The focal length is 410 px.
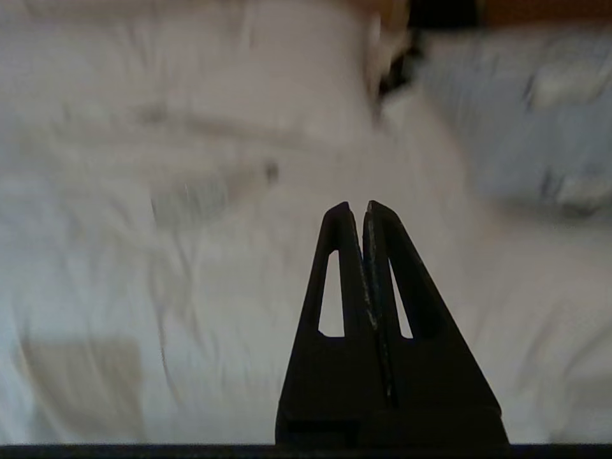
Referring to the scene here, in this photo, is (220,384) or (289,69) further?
(289,69)

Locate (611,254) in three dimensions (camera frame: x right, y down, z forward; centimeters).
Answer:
(29.3, 2.4, 37.1)

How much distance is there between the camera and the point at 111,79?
3.299 feet

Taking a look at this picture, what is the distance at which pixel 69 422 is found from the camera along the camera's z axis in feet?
1.51

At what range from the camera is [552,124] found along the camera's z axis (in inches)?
15.93

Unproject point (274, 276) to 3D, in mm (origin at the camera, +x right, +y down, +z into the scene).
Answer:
(-36, 58, 503)

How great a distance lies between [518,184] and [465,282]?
0.392 ft

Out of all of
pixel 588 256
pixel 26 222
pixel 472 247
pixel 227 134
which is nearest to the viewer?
pixel 588 256

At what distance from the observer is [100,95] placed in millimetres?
1008

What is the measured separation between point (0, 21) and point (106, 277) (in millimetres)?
967

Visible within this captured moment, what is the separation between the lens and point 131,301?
18.76 inches

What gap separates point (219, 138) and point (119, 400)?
0.58 metres

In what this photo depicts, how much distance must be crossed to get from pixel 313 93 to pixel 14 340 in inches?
27.05

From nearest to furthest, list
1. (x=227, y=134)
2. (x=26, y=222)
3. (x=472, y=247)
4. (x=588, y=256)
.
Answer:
(x=588, y=256)
(x=472, y=247)
(x=26, y=222)
(x=227, y=134)

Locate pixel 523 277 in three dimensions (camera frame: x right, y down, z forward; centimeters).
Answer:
(21.5, 4.8, 38.9)

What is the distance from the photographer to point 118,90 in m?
1.00

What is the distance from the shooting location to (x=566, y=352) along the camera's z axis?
34.0 cm

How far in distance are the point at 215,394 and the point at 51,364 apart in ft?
0.59

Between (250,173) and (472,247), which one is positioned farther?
(250,173)

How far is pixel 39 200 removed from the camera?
66.4 centimetres

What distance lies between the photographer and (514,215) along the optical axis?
446mm

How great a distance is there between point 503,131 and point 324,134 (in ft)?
1.61

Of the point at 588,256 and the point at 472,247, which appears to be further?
the point at 472,247
